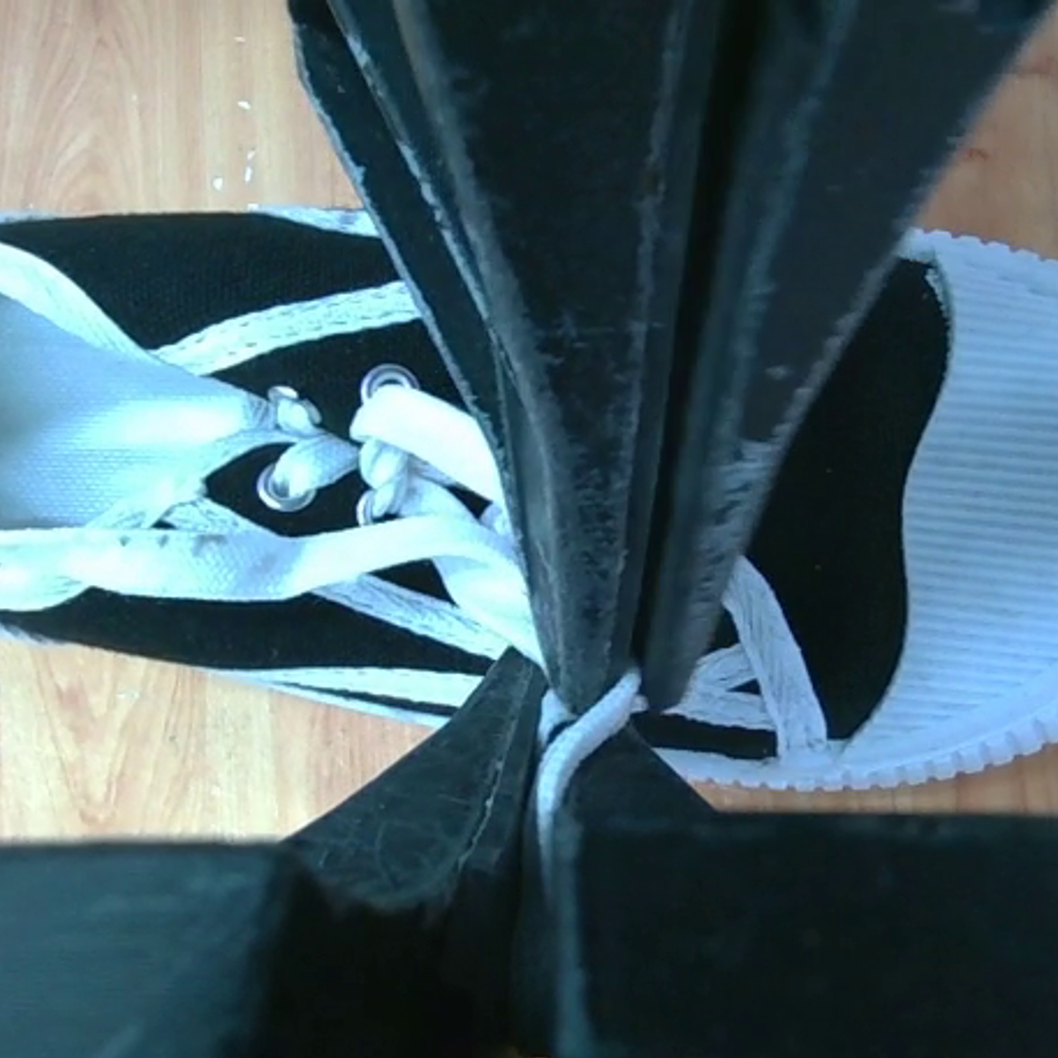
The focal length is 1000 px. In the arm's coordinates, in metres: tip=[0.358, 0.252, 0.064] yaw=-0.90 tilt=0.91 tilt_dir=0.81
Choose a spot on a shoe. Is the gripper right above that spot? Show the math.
Shoe: pixel (103, 422)
Where the gripper would land: (613, 644)
Gap right in the picture ≈ -0.089 m
Gap up in the picture ≈ 0.044 m
Picture right, in the arm's axes = (cos(yaw), sin(yaw)) = (cos(-0.90), sin(-0.90)) = (0.622, -0.783)
Picture up, in the arm's axes = (-sin(yaw), cos(yaw)) = (0.783, 0.622)
Move = gap right × picture right + gap up × picture up = -0.089 × (0.622, -0.783) + 0.044 × (0.783, 0.622) = (-0.021, 0.097) m
New position = tip + move = (0.358, 0.252) + (-0.021, 0.097) = (0.337, 0.349) m
Length of the move = √((-0.021)² + 0.097²) = 0.099 m
Lined up (within 0.02 m)? 0.099 ≥ 0.02, so no
